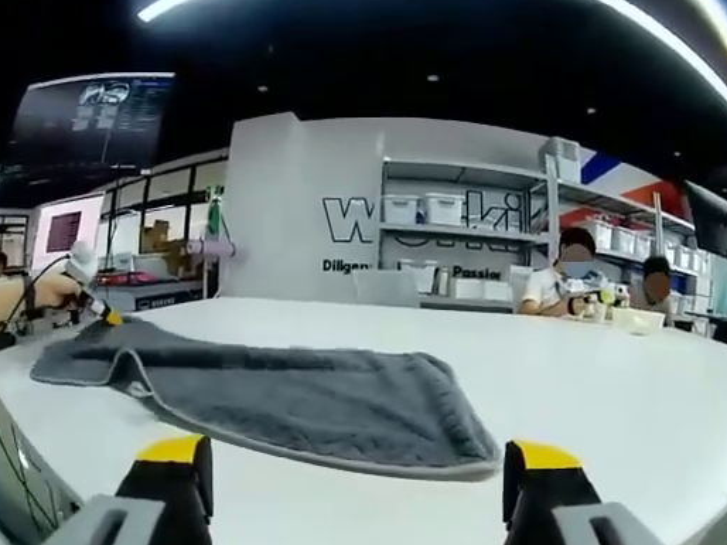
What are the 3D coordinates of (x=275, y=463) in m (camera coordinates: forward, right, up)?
(0.202, -0.074, -0.156)

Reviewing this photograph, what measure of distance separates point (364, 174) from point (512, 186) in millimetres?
1497

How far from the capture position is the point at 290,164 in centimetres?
293.5

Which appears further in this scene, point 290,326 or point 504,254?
point 504,254

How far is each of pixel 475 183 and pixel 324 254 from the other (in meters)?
1.668

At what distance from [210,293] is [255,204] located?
103.5 cm

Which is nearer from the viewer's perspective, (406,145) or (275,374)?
(275,374)

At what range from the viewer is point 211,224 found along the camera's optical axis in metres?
2.498

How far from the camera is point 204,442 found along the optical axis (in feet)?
0.293

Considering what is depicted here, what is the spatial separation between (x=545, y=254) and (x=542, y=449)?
3152 millimetres

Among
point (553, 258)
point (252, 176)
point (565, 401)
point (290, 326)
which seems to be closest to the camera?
point (565, 401)

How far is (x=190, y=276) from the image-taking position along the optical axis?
2.713 m

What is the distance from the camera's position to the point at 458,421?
0.822 ft

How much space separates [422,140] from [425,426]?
3.083 meters

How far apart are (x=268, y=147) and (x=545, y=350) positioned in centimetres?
314.5

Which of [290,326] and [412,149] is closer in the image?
[290,326]

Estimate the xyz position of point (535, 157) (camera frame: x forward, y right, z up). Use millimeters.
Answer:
(2742, 1892, 1320)

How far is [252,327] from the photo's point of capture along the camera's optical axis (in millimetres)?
714

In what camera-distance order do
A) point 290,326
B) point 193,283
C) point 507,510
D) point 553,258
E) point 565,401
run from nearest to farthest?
point 507,510
point 565,401
point 290,326
point 553,258
point 193,283

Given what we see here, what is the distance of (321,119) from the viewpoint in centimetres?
296.6

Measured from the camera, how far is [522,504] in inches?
2.19

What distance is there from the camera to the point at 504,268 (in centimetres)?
276.9

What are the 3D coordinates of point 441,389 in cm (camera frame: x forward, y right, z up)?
(32.3, 9.3, -13.7)
